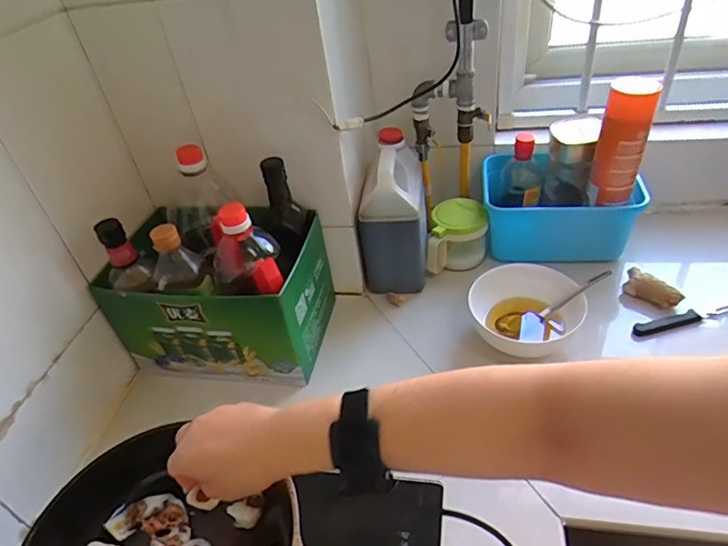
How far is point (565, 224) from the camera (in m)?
0.760
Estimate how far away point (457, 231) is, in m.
0.793
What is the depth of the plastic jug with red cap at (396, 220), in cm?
81.0
